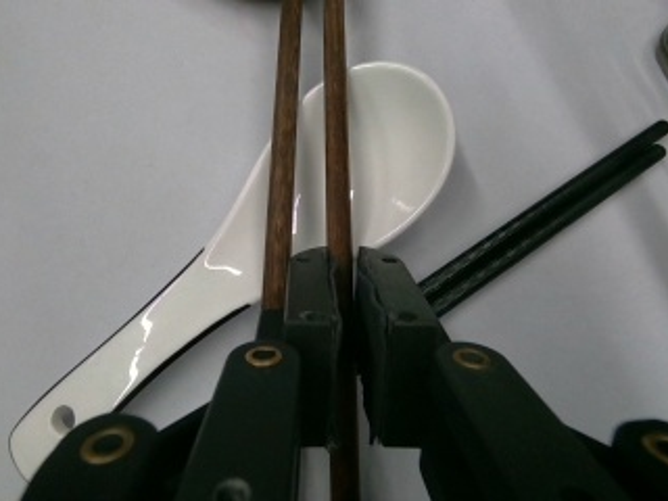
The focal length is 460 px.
Question: The point at <178, 322>: less than 5 centimetres from camera?
Answer: No

Question: Which is nearer to the camera, would you say: the point at <353, 289> or the point at <69, 94>?
Answer: point at <353, 289>

Question: Okay, the point at <441, 257> versus the point at <322, 476>: which one's closer to the camera?
Answer: point at <322, 476>

Question: What's the distance between the point at <178, 322> and the point at <441, 257>, in centimetres?
Answer: 6.7

Question: The point at <176, 299>: more than 5.8 centimetres from the lens or not?
Answer: Yes

